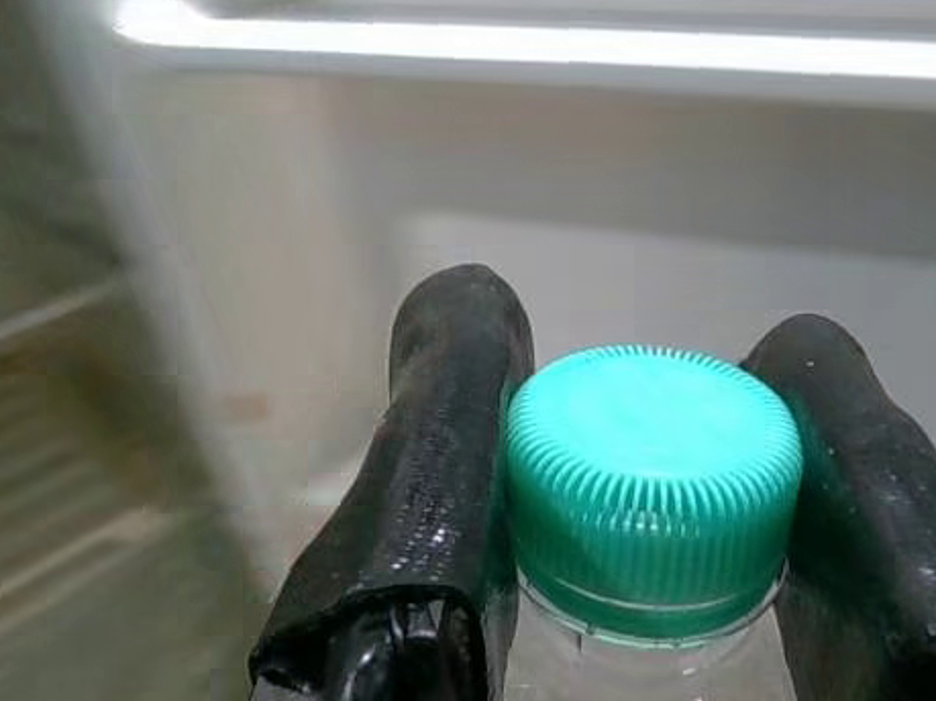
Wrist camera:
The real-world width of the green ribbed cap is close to 1 inch.
